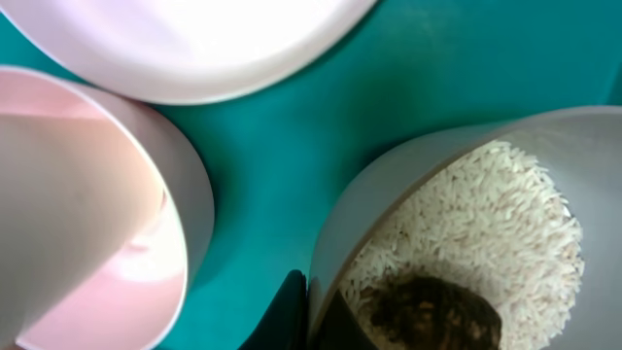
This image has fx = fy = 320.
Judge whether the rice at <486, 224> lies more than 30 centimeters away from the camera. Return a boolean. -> False
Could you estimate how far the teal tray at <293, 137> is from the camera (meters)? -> It's 0.141 meters away.
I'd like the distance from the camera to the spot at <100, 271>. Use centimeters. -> About 16.6 centimeters.
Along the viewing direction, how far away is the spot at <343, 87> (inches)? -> About 5.2 inches from the camera.
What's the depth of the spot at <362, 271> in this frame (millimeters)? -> The spot at <362, 271> sits about 119 millimeters away.
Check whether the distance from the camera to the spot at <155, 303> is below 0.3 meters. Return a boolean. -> True
